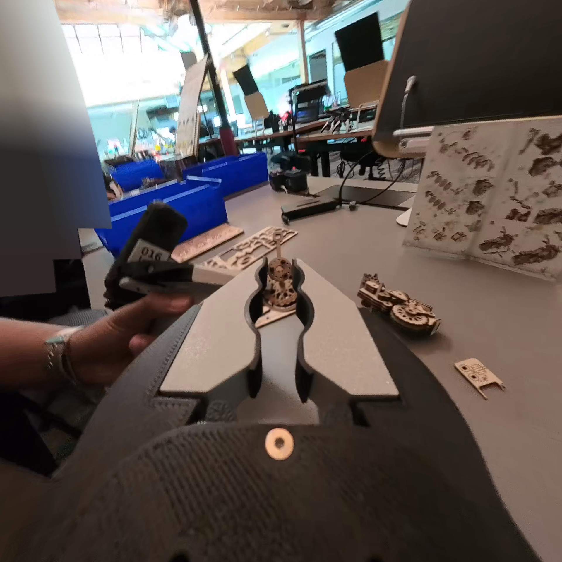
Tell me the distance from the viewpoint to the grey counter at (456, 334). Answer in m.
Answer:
0.241 m.
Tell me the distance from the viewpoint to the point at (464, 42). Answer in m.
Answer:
0.306 m.
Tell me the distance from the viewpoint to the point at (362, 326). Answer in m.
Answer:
0.085 m.
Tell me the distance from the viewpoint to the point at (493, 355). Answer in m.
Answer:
0.218 m.
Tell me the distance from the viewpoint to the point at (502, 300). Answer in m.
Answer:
0.265 m.
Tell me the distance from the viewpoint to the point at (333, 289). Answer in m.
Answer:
0.105 m.
